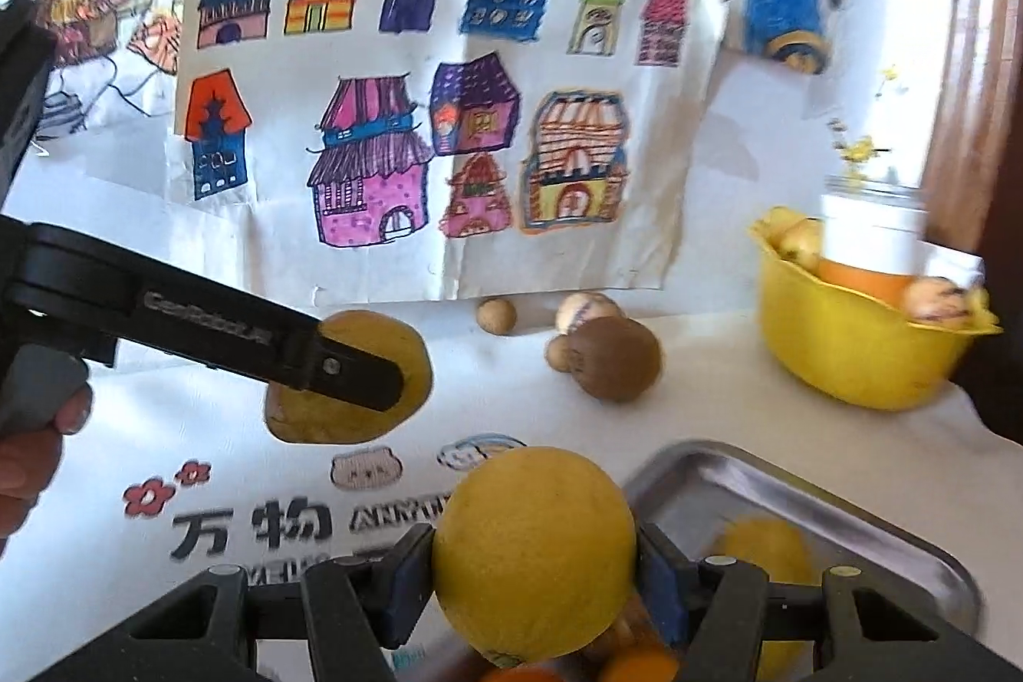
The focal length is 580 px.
quick check: the yellow bowl or the lemon at (535, 535) closer to cam?
=> The lemon
how far away is the metal tray at (692, 487) from the camera in this shot
=> 30.3 cm
Please compute the straight-line distance between the lemon at (535, 535) and the yellow bowl at (837, 338).
=> 31.3 cm
Width across the lemon at (535, 535), please.
=> 4.6 cm
